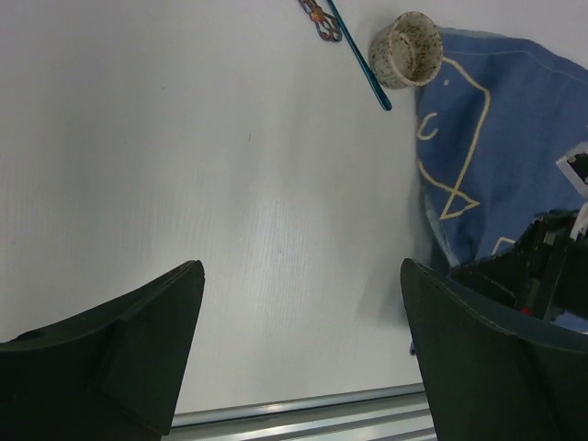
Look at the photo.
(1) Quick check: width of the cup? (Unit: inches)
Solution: 3.0 in
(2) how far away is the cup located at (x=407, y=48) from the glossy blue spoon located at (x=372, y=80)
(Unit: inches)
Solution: 2.3 in
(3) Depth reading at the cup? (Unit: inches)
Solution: 15.5 in
